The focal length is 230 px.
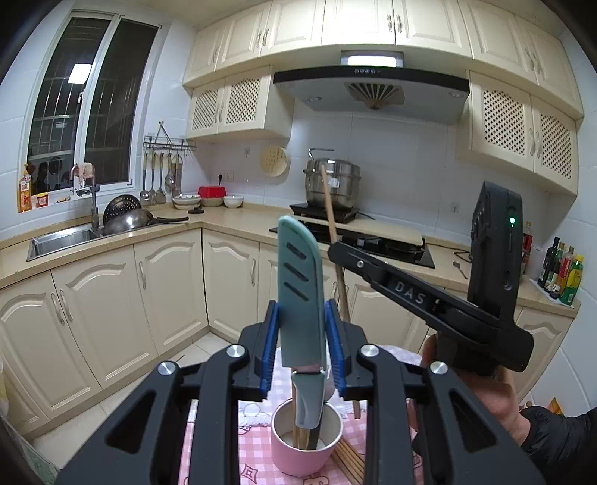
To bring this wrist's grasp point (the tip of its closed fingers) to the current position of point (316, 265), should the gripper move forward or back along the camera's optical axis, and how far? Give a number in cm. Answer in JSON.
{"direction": "back", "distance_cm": 2.3}

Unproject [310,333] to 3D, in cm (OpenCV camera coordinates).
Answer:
(0.5, 4.2, 11.1)

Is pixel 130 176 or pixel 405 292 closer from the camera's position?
pixel 405 292

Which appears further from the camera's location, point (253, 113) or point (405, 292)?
point (253, 113)

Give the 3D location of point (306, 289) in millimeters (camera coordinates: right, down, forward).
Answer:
(3, 19, 110)

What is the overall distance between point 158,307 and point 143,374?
426 millimetres

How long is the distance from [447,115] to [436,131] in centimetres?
17.6

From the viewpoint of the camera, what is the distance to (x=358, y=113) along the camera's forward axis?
121.5 cm

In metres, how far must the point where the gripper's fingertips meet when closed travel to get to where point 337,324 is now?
0.037

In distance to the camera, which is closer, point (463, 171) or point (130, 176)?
point (463, 171)

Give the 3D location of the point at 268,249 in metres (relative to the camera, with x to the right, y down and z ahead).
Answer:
(-0.144, 0.000, 1.031)

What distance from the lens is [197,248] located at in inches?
47.42

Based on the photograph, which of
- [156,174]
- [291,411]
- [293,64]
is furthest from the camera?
[156,174]

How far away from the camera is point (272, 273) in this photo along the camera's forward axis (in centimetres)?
105.6

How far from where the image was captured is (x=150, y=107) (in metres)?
1.107

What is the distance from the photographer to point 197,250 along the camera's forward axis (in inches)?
47.59

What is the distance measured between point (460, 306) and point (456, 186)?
132.8 centimetres

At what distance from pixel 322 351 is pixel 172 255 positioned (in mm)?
1156

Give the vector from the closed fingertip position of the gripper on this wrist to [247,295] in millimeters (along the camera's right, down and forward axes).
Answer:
(-280, 202, 1032)

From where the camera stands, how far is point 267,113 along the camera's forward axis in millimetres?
1157

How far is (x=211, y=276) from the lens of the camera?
49.56 inches

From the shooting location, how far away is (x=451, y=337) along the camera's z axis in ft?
0.334

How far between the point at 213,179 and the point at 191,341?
4.336 ft

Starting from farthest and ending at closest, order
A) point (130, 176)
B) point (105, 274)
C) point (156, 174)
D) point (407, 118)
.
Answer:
point (156, 174)
point (130, 176)
point (407, 118)
point (105, 274)

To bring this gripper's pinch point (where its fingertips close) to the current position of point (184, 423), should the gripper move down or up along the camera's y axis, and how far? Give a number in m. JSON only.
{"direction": "down", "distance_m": 0.027}

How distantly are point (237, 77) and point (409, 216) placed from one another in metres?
1.413

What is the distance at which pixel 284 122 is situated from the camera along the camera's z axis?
1331 millimetres
